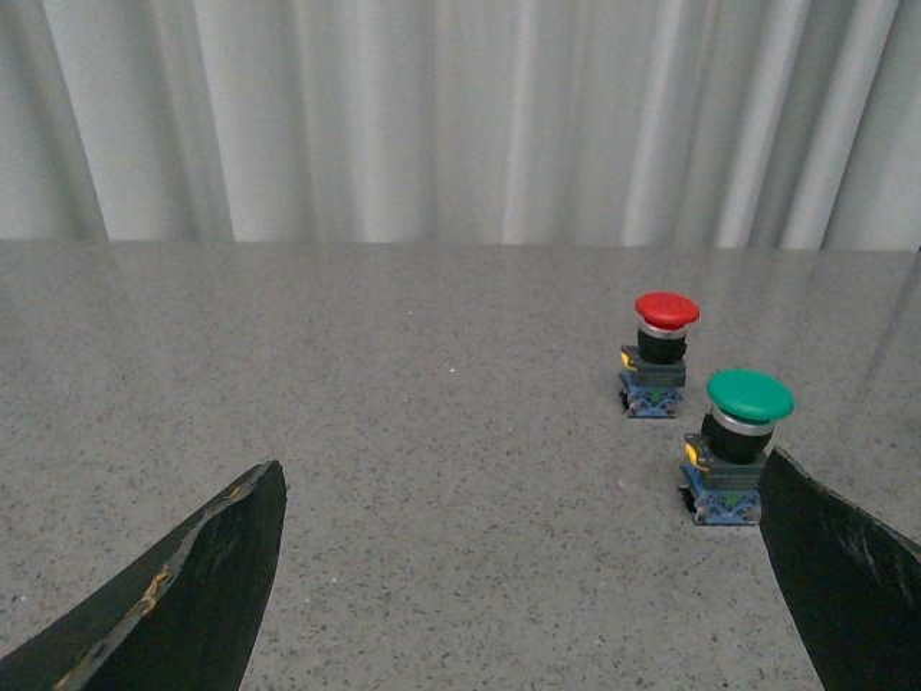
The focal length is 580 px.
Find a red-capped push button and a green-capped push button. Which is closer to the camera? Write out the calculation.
Red-capped push button: at (664, 310), depth ≈ 33.8 cm
Green-capped push button: at (753, 396), depth ≈ 25.8 cm
Comparison: 25.8 < 33.8
Closer: green-capped push button
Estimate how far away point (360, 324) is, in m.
0.489
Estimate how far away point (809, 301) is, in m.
0.541
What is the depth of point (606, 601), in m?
0.251
